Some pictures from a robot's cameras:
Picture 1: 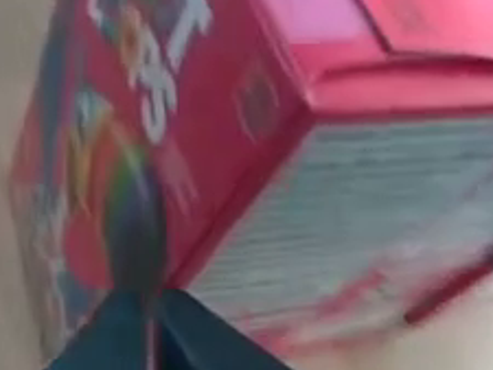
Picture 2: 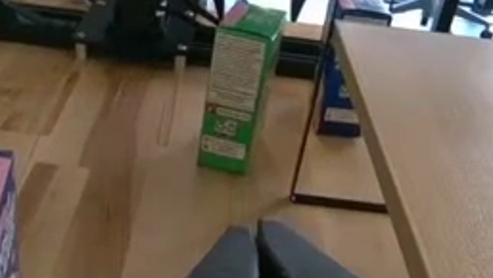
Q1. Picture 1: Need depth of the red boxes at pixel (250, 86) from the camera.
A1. roughly 0.090m

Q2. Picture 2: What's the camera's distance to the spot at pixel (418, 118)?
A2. roughly 0.309m

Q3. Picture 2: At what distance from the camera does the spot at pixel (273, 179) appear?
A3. roughly 0.514m

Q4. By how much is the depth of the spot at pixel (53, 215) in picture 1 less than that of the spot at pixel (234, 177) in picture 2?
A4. 0.350m

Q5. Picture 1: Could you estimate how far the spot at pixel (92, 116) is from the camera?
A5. roughly 0.132m

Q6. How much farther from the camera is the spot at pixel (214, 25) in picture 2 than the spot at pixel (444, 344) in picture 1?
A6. 0.487m

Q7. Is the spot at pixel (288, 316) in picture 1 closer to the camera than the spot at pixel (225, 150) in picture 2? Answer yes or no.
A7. yes

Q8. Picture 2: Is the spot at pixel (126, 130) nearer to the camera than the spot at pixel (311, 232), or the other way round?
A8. the spot at pixel (311, 232)

